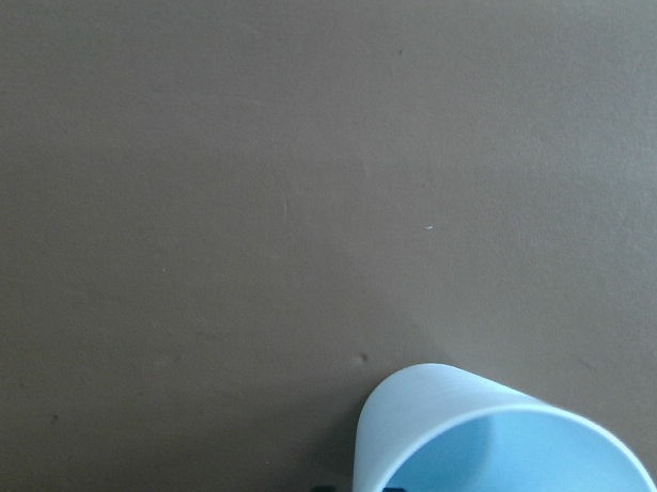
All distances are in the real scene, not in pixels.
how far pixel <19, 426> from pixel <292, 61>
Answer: That's roughly 17.8 cm.
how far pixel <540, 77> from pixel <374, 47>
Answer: That's roughly 6.8 cm.
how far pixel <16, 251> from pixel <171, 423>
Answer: That's roughly 9.0 cm.
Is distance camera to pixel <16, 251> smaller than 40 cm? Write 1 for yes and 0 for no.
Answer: 1
